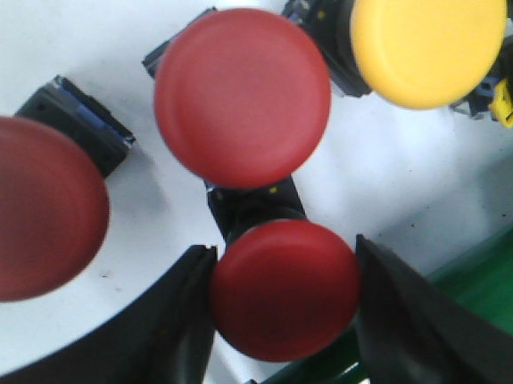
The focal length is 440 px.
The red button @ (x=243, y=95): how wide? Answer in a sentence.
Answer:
To grasp the red button @ (x=243, y=95), the gripper must open about 37 millimetres.
